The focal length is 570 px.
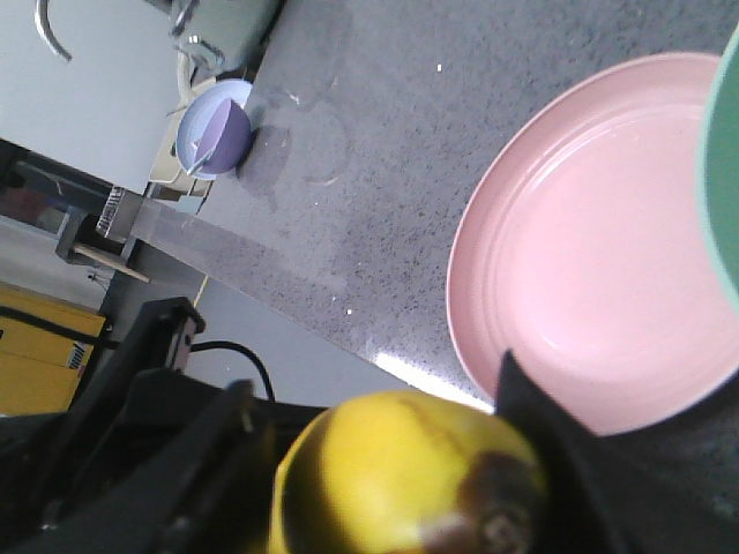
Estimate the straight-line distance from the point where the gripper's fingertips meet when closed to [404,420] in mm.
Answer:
35

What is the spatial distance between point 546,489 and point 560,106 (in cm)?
31.1

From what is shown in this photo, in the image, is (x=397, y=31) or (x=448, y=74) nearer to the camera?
(x=448, y=74)

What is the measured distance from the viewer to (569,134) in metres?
0.345

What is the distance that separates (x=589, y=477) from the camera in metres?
0.073

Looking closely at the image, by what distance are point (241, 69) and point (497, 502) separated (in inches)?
54.01

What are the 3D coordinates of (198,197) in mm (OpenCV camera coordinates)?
(-332, -130, 1126)

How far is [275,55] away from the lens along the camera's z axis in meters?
1.032

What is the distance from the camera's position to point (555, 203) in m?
0.348

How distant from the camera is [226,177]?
3.296 feet

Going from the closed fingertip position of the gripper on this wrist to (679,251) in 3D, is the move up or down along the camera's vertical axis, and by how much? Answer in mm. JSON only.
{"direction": "up", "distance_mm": 38}

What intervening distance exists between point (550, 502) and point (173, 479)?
47 mm

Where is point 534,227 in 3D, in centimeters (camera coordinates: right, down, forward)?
(10.5, -2.2, 35.5)

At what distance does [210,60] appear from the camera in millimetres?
1278

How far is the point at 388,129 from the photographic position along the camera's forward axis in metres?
0.570

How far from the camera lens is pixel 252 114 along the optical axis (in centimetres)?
101.3

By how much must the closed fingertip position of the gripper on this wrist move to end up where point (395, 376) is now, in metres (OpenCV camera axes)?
(0.019, 0.051, 0.301)

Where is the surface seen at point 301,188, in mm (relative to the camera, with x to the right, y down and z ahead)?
(-79, -92, 698)

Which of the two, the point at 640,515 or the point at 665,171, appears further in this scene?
the point at 665,171

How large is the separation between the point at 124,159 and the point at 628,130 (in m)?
1.841

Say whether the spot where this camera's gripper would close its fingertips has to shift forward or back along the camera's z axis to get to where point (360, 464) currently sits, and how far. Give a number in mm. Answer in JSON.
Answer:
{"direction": "back", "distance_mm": 38}

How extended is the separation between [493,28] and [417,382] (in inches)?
11.97

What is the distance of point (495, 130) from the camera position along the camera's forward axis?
42.9 cm

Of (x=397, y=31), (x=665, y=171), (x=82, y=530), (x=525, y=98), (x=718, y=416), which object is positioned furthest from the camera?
(x=397, y=31)

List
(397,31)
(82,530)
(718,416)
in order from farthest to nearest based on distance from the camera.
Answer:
(397,31) > (718,416) > (82,530)

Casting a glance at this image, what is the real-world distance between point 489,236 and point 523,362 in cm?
8.8
